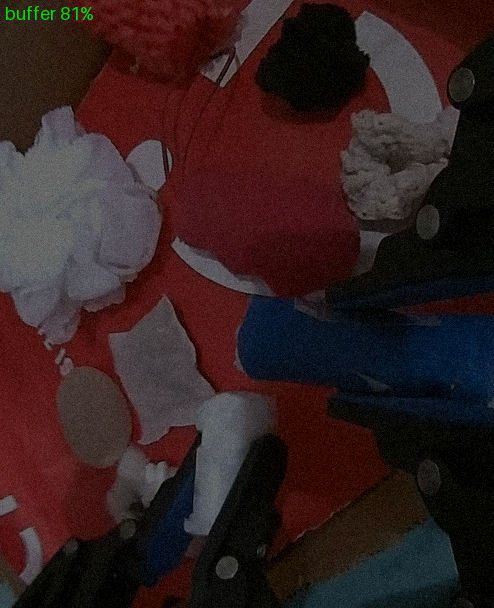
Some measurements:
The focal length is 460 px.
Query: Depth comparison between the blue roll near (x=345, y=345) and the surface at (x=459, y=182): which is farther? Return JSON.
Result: {"value": "blue roll near (x=345, y=345)"}
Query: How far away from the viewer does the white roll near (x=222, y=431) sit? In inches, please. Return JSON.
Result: {"value_in": 5.7}
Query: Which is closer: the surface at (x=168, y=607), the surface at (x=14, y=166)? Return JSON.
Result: {"value": "surface at (x=14, y=166)"}
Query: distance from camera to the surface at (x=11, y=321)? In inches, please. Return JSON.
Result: {"value_in": 10.9}
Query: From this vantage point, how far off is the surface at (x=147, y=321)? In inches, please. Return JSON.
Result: {"value_in": 7.7}
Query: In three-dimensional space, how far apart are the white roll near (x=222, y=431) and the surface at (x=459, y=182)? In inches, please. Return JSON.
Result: {"value_in": 4.2}
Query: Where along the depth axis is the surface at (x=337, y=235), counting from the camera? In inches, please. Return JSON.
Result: {"value_in": 5.8}
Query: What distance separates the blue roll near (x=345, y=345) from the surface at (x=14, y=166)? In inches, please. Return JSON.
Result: {"value_in": 6.0}
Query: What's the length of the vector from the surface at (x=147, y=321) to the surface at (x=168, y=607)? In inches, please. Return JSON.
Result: {"value_in": 5.9}
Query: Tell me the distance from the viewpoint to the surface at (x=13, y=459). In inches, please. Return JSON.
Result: {"value_in": 9.5}
